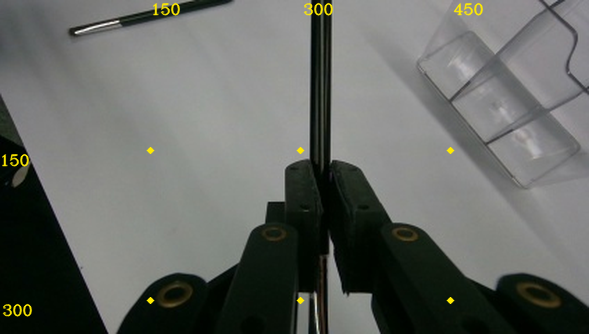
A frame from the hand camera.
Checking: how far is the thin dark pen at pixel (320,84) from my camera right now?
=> Its depth is about 3.4 inches.
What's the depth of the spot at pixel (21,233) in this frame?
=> Estimated at 10.5 inches.
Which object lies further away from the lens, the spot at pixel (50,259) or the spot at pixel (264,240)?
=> The spot at pixel (50,259) is the farther one.
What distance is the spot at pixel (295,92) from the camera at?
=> Estimated at 9.6 inches.
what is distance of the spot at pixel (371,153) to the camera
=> Roughly 9.0 inches.
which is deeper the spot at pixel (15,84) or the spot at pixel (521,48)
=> That would be the spot at pixel (15,84).
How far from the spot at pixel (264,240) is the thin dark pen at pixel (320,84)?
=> They're about 1.8 inches apart.
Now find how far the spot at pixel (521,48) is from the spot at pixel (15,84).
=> They're about 14.6 inches apart.
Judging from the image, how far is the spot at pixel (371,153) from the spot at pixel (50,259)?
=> Close to 10.9 inches.
